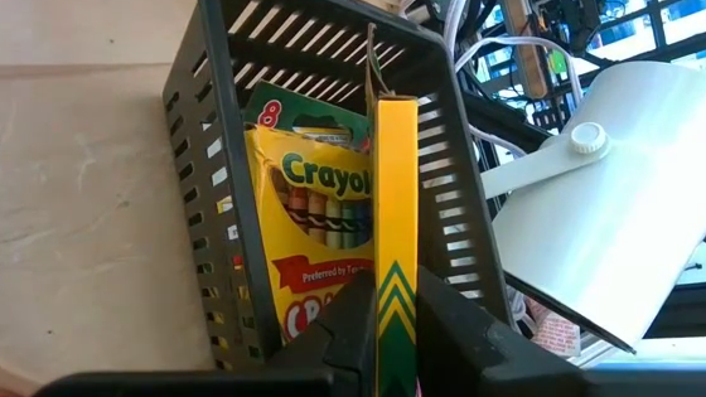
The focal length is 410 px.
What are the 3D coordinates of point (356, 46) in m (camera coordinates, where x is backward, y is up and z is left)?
(-0.140, 0.052, -0.001)

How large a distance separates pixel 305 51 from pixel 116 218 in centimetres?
7.6

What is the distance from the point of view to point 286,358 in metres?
0.061

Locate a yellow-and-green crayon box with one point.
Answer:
(318, 247)

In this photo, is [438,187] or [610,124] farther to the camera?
[610,124]

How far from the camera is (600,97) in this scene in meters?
0.250

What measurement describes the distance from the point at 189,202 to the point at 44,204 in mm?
35

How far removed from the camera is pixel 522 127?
350 mm

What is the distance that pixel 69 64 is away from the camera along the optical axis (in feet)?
0.358

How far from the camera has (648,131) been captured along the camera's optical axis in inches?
8.71

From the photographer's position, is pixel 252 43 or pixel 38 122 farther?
pixel 252 43

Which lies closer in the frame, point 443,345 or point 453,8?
point 443,345

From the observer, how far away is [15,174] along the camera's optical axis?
0.306 ft

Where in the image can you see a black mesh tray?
[209, 221]

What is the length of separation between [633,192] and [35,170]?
252mm

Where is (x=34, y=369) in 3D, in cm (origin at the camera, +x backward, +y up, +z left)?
(-8.7, -3.7, 6.9)

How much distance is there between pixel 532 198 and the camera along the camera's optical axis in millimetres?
241

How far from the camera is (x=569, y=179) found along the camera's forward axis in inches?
8.98

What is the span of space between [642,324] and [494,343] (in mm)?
207
